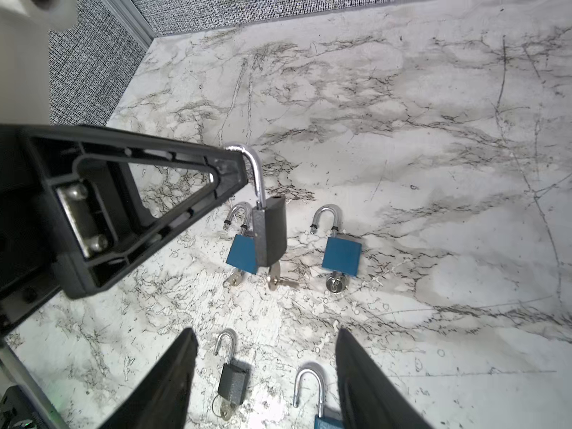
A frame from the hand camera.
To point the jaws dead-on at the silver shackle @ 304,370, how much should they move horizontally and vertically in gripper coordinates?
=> 0.041 m right and 0.168 m down
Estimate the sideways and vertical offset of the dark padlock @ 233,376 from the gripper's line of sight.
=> 0.036 m left and 0.189 m down
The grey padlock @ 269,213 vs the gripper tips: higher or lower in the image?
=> higher
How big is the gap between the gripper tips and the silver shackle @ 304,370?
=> 0.194 m
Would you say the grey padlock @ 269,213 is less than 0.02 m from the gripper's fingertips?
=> no
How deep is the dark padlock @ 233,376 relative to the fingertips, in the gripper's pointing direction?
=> 0.096 m
